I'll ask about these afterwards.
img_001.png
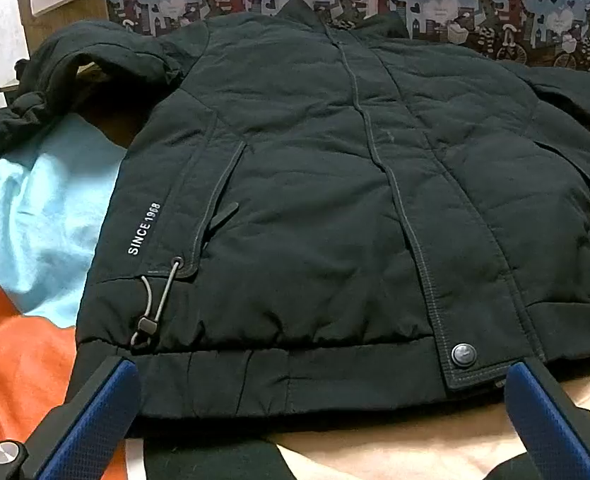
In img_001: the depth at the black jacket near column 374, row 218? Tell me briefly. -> Close to 299 mm.
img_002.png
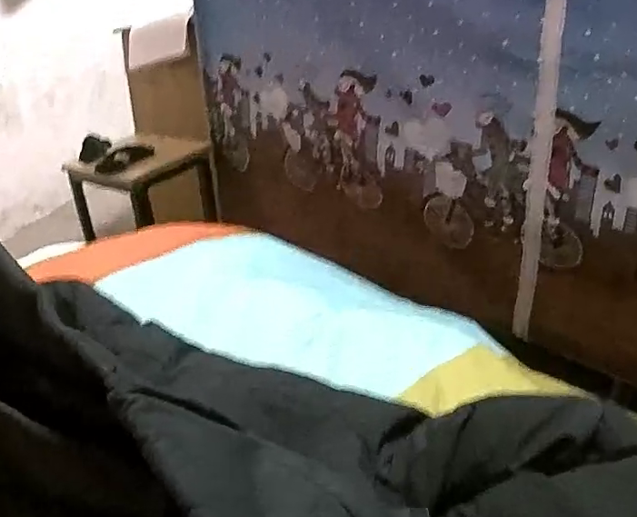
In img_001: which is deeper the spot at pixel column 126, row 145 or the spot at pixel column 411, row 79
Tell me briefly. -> The spot at pixel column 411, row 79.
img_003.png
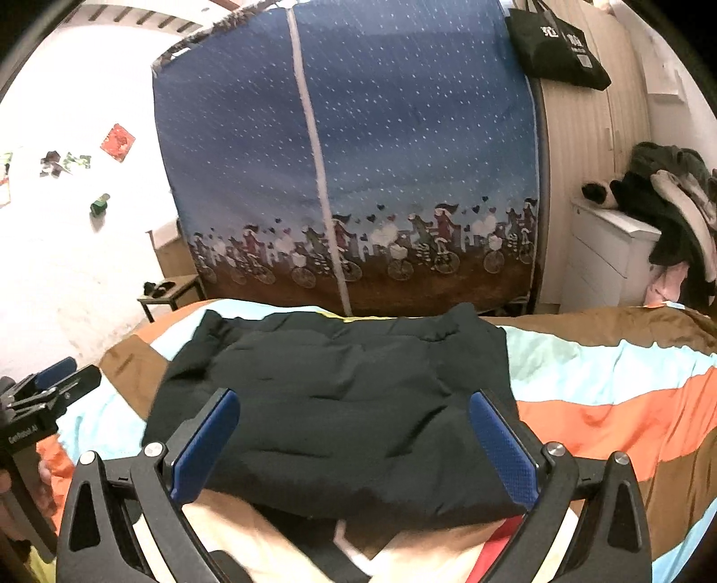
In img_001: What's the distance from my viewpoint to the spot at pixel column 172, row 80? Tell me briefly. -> Depth: 473 mm.
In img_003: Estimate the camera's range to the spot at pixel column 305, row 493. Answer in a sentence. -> It's 226 mm away.
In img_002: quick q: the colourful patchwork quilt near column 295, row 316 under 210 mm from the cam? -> no
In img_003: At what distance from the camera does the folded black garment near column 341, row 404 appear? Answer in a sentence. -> The folded black garment near column 341, row 404 sits about 276 mm away.
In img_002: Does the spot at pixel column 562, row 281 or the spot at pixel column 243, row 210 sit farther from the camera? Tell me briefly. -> the spot at pixel column 243, row 210
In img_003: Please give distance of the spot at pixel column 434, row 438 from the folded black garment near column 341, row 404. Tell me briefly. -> Around 104 mm.
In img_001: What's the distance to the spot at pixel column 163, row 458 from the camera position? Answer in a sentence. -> It's roughly 201 mm from the lens.
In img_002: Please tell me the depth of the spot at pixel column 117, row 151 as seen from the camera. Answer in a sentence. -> It's roughly 1204 mm from the lens.
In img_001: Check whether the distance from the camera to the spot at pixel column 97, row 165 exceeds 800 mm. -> no
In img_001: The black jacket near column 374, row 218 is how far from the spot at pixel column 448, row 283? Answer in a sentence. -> My estimate is 72 mm.
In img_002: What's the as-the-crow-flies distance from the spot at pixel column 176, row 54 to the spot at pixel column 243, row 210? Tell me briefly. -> About 469 mm.
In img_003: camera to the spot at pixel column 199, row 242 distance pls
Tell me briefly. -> Estimated at 1138 mm.
